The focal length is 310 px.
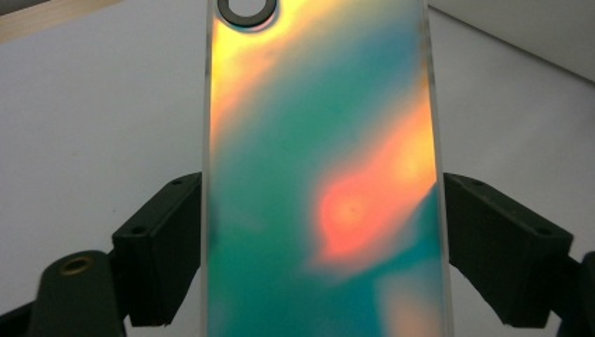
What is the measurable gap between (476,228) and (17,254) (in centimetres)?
21.7

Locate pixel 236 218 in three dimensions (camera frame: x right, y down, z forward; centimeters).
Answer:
(-1.6, 1.3, 7.9)

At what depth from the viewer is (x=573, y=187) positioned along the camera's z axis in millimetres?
195

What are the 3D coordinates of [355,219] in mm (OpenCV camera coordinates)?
(15, 13, 80)

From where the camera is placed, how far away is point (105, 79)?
243 mm

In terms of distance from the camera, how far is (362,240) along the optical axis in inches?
3.13

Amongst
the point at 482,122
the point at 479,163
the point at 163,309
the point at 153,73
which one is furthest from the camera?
the point at 153,73

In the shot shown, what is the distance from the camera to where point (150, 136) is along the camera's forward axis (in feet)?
0.696

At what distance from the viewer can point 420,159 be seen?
0.274ft

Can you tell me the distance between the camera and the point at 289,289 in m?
0.077

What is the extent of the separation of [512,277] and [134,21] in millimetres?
343

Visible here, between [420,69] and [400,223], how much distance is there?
4.5cm

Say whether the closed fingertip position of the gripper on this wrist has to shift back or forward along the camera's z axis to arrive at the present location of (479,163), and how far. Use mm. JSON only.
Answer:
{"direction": "forward", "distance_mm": 92}

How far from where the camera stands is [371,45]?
0.287 feet

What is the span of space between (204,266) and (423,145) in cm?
6.7

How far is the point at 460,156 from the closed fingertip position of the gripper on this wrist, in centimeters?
14.1

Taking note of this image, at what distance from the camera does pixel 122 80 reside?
243 mm

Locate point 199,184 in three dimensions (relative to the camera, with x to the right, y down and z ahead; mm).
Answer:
(-27, 4, 85)

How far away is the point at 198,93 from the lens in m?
0.238

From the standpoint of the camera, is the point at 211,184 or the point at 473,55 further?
the point at 473,55

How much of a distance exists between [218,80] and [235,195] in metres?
0.032

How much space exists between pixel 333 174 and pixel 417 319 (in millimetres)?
44

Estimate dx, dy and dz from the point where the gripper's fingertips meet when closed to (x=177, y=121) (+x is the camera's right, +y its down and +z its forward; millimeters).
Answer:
(-97, -42, 108)

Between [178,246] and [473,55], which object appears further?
[473,55]

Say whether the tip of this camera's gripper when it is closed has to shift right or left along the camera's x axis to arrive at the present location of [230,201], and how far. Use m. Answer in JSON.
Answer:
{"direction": "left", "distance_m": 0.027}

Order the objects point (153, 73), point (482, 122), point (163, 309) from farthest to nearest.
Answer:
point (153, 73)
point (482, 122)
point (163, 309)
